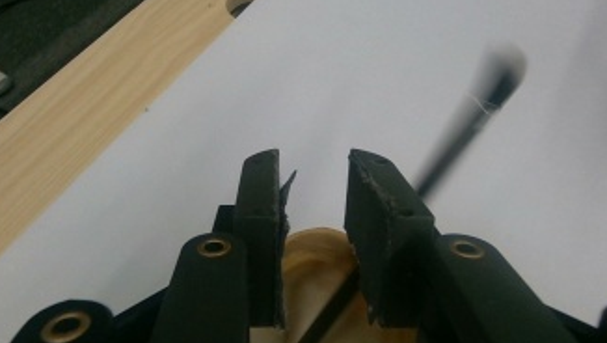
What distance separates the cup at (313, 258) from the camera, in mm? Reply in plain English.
It's 162 millimeters away.
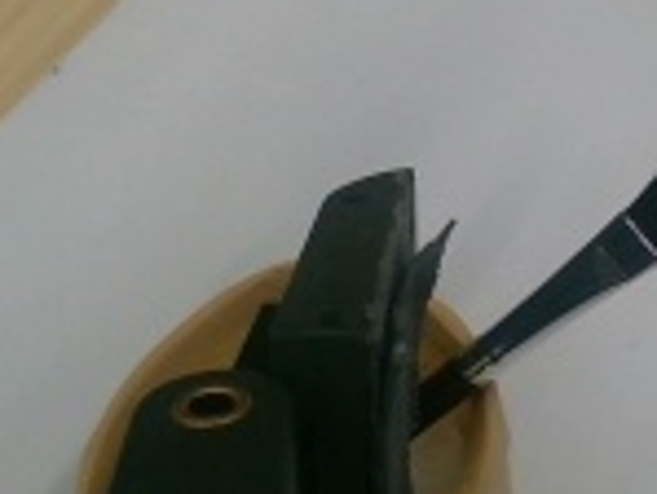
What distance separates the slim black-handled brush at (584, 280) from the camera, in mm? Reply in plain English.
It's 153 millimeters away.
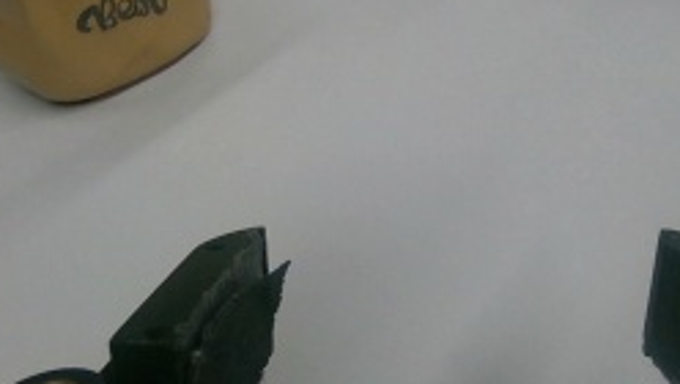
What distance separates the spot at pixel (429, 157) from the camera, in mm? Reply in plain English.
It's 215 millimeters away.
